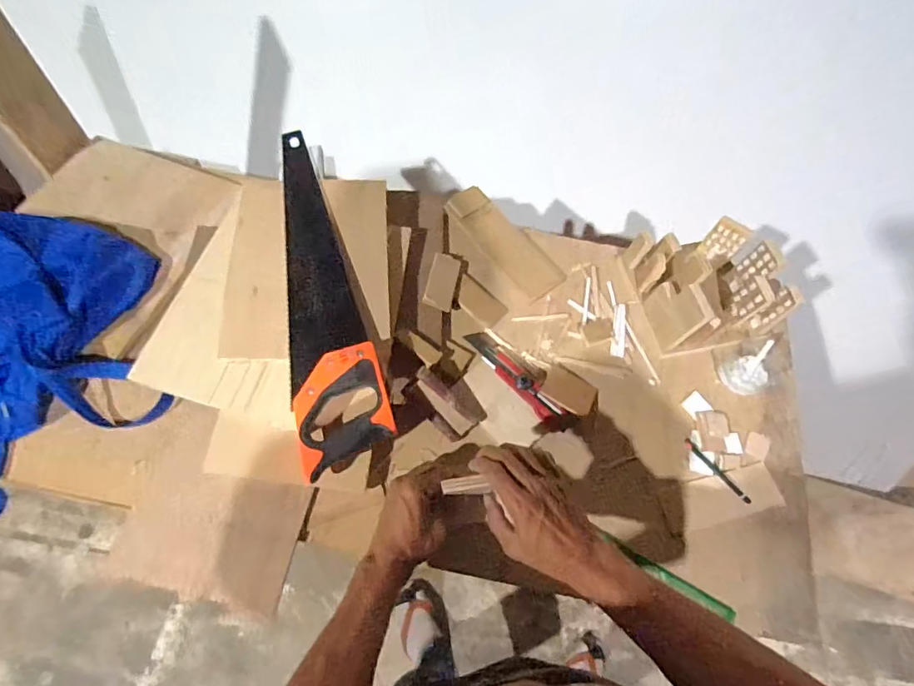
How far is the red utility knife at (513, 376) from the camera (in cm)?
66.9
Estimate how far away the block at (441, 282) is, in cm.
71.5
